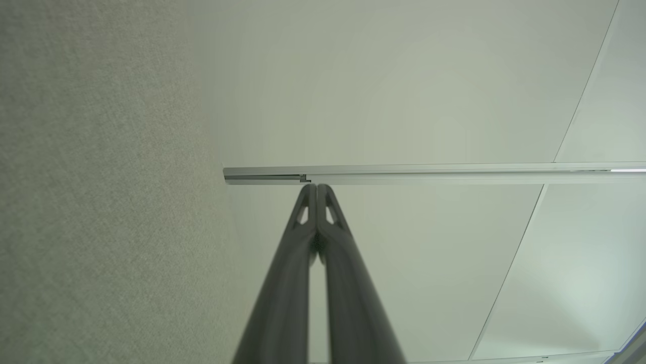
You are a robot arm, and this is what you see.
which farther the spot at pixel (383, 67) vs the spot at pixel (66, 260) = the spot at pixel (383, 67)
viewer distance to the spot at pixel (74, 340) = 0.15 m
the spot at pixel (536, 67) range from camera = 0.62 m
